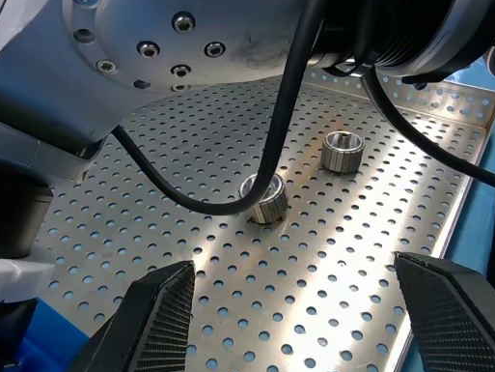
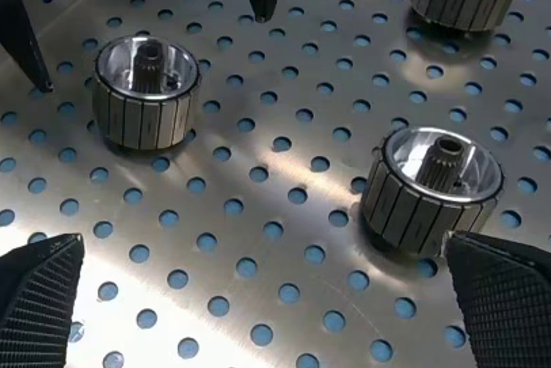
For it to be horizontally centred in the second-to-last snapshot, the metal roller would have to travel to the left.
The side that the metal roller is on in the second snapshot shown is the left.
